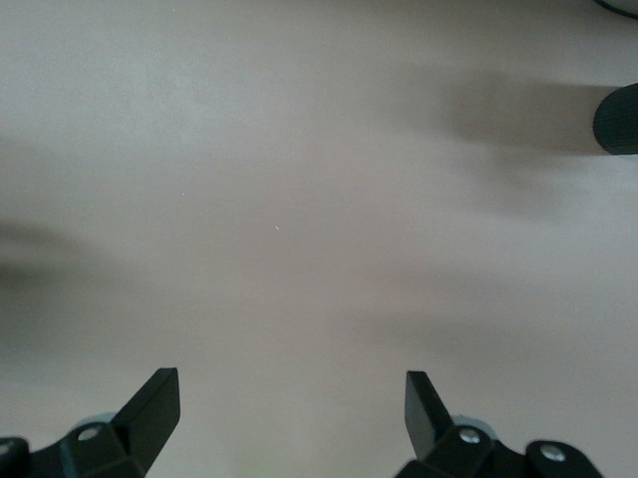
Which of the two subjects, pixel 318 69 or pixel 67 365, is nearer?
pixel 318 69

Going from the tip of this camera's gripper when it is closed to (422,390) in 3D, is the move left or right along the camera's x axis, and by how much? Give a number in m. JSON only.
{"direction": "right", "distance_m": 0.045}

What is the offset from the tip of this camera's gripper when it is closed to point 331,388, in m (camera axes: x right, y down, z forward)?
(0.027, 0.188, 0.479)

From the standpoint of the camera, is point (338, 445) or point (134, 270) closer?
point (134, 270)

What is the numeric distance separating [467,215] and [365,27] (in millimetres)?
311

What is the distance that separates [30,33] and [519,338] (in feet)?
2.860

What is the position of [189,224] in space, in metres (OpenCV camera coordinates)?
(-0.204, -0.025, 0.596)

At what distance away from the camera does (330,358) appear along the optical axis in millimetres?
633

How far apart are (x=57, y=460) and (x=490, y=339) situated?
0.633 meters

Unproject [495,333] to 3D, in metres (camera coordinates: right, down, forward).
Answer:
(0.282, 0.150, 0.621)

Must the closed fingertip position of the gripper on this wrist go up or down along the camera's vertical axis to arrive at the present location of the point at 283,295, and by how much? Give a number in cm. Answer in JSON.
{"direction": "down", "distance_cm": 2.7}

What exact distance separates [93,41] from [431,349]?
2.271ft

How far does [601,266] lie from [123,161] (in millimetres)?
756

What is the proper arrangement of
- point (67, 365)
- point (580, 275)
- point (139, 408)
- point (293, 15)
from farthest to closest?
point (67, 365) > point (580, 275) > point (293, 15) > point (139, 408)

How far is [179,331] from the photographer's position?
629 millimetres

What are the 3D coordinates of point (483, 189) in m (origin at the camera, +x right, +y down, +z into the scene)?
(0.245, -0.077, 0.579)

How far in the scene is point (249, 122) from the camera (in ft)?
1.861

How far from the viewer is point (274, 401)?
649 millimetres

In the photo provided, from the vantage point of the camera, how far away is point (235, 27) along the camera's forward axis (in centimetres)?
54.4

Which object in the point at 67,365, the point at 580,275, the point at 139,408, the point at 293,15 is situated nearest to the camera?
the point at 139,408

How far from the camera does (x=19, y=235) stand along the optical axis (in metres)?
0.604

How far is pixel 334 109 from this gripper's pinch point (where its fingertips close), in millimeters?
472

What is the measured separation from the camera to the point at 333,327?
0.623 metres

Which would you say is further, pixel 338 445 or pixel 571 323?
pixel 338 445

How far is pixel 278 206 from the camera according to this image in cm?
58.9

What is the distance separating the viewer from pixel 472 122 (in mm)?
562

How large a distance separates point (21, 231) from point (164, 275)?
0.772ft
